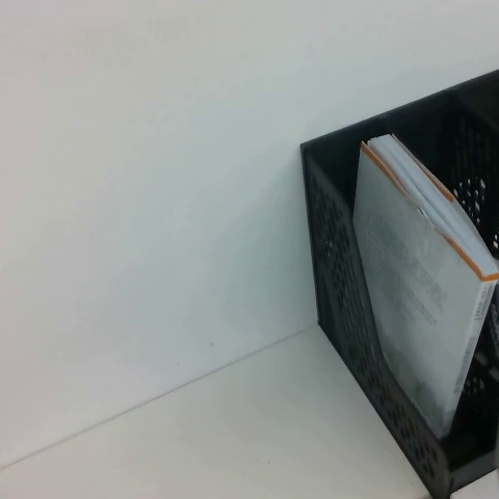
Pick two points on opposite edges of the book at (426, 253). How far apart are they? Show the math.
Real span ~ 23.4 cm
Endpoints: (401, 143), (460, 395)
Apparent span = sqrt((460 - 401)**2 + (395 - 143)**2) = 259 px
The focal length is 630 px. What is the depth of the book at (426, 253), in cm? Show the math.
Depth = focal length * real span / apparent span = 630 * 23.4 / 259 = 56.9 cm
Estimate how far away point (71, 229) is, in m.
0.530
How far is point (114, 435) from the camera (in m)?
0.695
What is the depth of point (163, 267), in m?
0.603
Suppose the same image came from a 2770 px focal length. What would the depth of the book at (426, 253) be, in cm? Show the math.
Depth = focal length * real span / apparent span = 2770 * 23.4 / 259 = 250.3 cm
